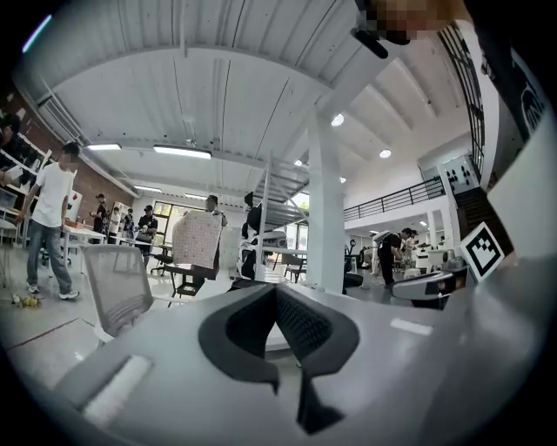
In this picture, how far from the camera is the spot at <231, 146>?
98 in

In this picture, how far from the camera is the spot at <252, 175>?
141 in

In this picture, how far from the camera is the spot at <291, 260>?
80 in

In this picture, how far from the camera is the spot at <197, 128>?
76 in

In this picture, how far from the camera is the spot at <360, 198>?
250 in

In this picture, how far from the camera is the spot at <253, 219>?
45 in

